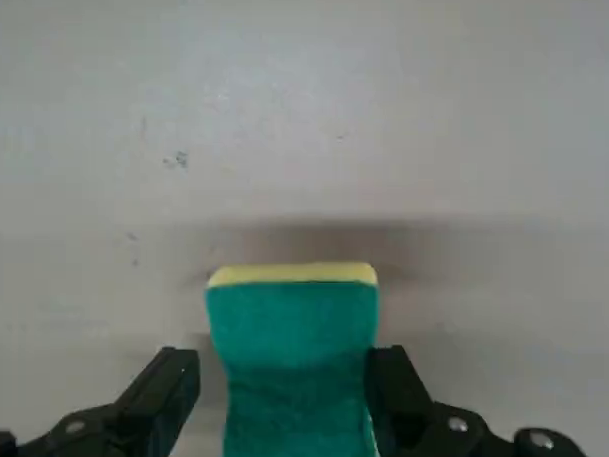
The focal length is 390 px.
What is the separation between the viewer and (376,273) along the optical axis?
17.3 centimetres

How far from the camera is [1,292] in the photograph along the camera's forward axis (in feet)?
0.595

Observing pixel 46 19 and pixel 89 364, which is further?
pixel 89 364

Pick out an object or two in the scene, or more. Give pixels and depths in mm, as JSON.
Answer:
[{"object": "sponge", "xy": [291, 392], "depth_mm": 148}]

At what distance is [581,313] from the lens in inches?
6.76

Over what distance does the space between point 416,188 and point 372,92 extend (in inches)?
1.76

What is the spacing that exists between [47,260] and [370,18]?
0.178m

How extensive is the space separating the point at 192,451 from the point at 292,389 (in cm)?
8.1

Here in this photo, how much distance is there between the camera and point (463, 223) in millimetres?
168

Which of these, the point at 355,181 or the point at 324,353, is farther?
the point at 355,181

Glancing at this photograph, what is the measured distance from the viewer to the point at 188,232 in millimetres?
174

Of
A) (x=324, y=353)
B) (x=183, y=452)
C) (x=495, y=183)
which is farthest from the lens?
(x=183, y=452)

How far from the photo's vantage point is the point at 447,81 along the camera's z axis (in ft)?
0.528

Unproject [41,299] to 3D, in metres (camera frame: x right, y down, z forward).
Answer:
(-0.123, 0.033, 0.181)

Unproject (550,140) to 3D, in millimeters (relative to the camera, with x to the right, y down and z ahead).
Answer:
(104, -37, 162)

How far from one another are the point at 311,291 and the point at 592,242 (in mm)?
128

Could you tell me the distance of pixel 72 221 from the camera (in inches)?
6.91

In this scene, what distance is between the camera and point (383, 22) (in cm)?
15.9
